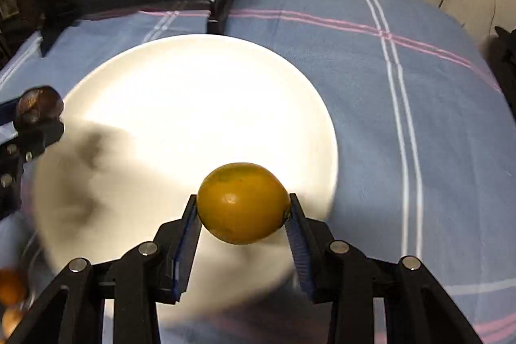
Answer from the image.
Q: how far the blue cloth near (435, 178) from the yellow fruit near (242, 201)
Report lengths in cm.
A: Approx. 17.6 cm.
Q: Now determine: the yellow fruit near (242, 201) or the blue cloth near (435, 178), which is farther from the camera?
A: The blue cloth.
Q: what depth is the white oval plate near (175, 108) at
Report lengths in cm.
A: Approx. 22.3 cm.
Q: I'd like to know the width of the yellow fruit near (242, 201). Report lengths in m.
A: Approx. 0.039 m.
